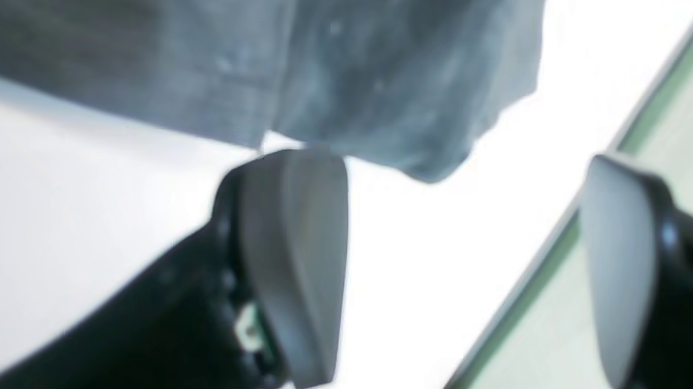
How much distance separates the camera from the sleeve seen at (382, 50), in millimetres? 160 millimeters.
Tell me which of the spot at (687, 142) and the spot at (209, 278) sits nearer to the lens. The spot at (209, 278).
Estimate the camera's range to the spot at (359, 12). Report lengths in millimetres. 156 millimeters.
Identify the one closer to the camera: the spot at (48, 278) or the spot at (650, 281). The spot at (650, 281).
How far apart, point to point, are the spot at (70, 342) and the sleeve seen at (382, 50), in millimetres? 113 millimeters.
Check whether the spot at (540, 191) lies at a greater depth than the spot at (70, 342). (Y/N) Y.
